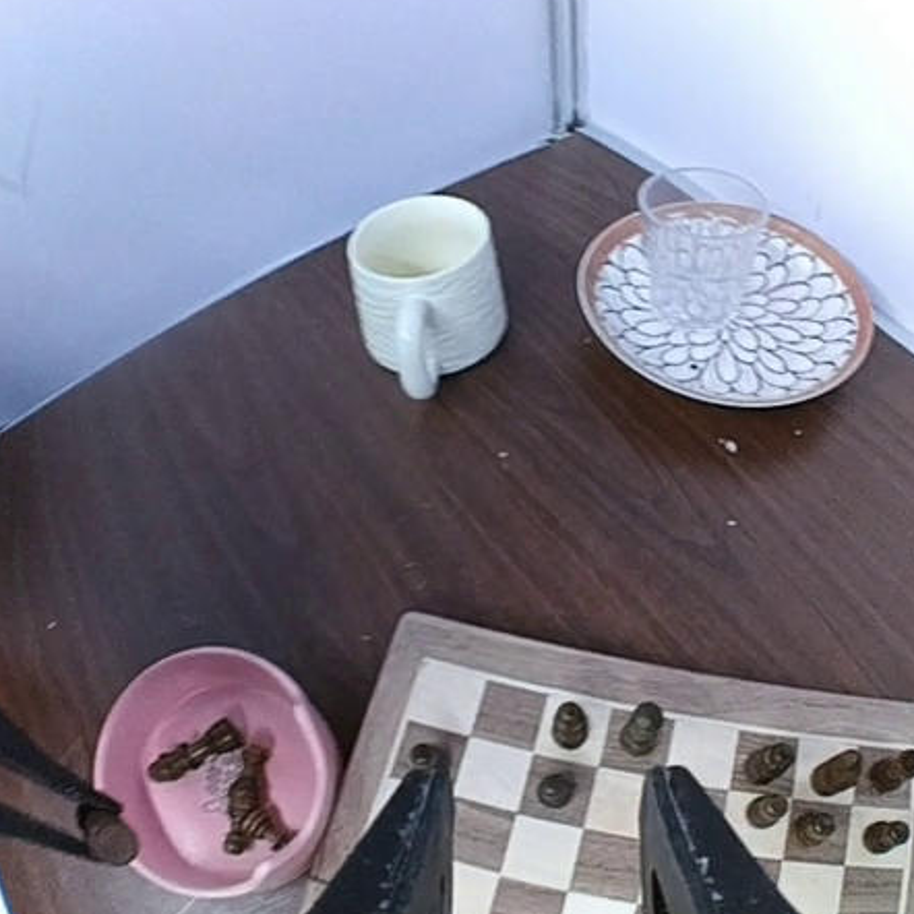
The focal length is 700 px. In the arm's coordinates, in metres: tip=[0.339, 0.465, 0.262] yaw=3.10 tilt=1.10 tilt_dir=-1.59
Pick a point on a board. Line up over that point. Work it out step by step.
Board: at (464, 689)
Where the gripper would land: (566, 875)
Offset right in the picture ≈ -0.047 m
Offset up in the picture ≈ 0.090 m
Picture right, in the arm's axes = (cos(yaw), sin(yaw)) = (cos(3.10), sin(3.10)) = (-0.999, 0.042)
Picture up, in the arm's axes = (-sin(yaw), cos(yaw)) = (-0.042, -0.999)
Move = offset right * picture right + offset up * picture up = -0.047 * (-0.999, 0.042) + 0.090 * (-0.042, -0.999) = (0.043, -0.092) m
New position = tip + move = (0.339, 0.465) + (0.043, -0.092) = (0.382, 0.373) m
Length of the move = sqrt(0.043^2 + (-0.092)^2) = 0.102 m
Already lined up (within 0.02 m)? 0.102 >= 0.02, so no
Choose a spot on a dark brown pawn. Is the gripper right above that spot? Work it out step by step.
Dark brown pawn: at (900, 768)
Where the gripper would land: (566, 875)
Offset right in the picture ≈ 0.149 m
Offset up in the picture ≈ 0.029 m
Picture right, in the arm's axes = (cos(yaw), sin(yaw)) = (cos(3.10), sin(3.10)) = (-0.999, 0.042)
Picture up, in the arm's axes = (-sin(yaw), cos(yaw)) = (-0.042, -0.999)
Move = offset right * picture right + offset up * picture up = 0.149 * (-0.999, 0.042) + 0.029 * (-0.042, -0.999) = (-0.150, -0.023) m
New position = tip + move = (0.339, 0.465) + (-0.150, -0.023) = (0.189, 0.442) m
Length of the move = sqrt((-0.150)^2 + (-0.023)^2) = 0.152 m
Lined up (within 0.02 m)? 0.152 >= 0.02, so no
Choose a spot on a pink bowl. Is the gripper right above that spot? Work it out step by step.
Pink bowl: at (201, 685)
Where the gripper would land: (566, 875)
Offset right in the picture ≈ -0.192 m
Offset up in the picture ≈ 0.087 m
Picture right, in the arm's axes = (cos(yaw), sin(yaw)) = (cos(3.10), sin(3.10)) = (-0.999, 0.042)
Picture up, in the arm's axes = (-sin(yaw), cos(yaw)) = (-0.042, -0.999)
Move = offset right * picture right + offset up * picture up = -0.192 * (-0.999, 0.042) + 0.087 * (-0.042, -0.999) = (0.188, -0.095) m
New position = tip + move = (0.339, 0.465) + (0.188, -0.095) = (0.527, 0.370) m
Length of the move = sqrt(0.188^2 + (-0.095)^2) = 0.211 m
Lined up (within 0.02 m)? 0.211 >= 0.02, so no
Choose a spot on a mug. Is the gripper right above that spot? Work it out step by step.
Mug: at (427, 282)
Where the gripper would land: (566, 875)
Offset right in the picture ≈ -0.073 m
Offset up in the picture ≈ 0.311 m
Picture right, in the arm's axes = (cos(yaw), sin(yaw)) = (cos(3.10), sin(3.10)) = (-0.999, 0.042)
Picture up, in the arm's axes = (-sin(yaw), cos(yaw)) = (-0.042, -0.999)
Move = offset right * picture right + offset up * picture up = -0.073 * (-0.999, 0.042) + 0.311 * (-0.042, -0.999) = (0.060, -0.314) m
New position = tip + move = (0.339, 0.465) + (0.060, -0.314) = (0.399, 0.151) m
Length of the move = sqrt(0.060^2 + (-0.314)^2) = 0.320 m
Lined up (within 0.02 m)? 0.320 >= 0.02, so no
